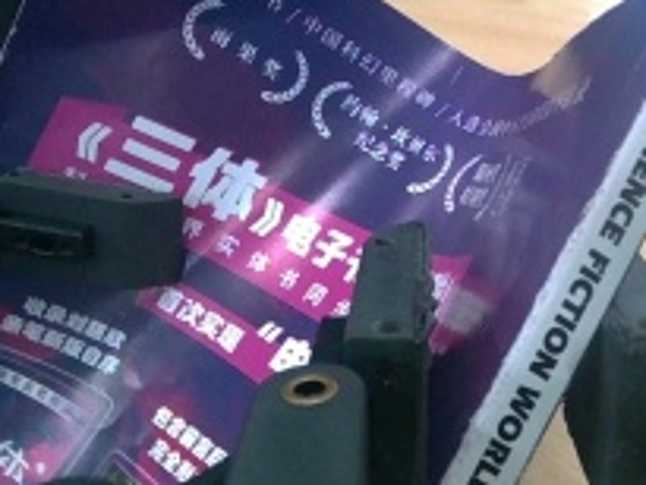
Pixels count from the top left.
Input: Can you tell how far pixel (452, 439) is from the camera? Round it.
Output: 3in or so.
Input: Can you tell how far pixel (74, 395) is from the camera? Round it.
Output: 7in or so.
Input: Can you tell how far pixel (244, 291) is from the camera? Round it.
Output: 7in or so.
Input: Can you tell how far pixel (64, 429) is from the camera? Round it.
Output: 7in or so.
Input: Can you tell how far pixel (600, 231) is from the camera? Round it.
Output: 3in or so.
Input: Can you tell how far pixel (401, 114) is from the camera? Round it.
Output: 7in or so.
